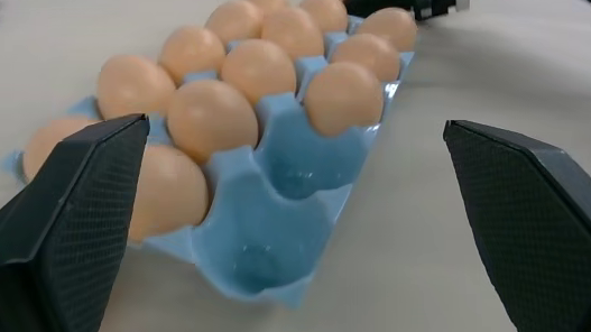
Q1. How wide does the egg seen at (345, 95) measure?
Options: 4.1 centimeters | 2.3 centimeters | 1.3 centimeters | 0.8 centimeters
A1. 4.1 centimeters

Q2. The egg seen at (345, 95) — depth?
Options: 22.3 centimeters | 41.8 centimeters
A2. 22.3 centimeters

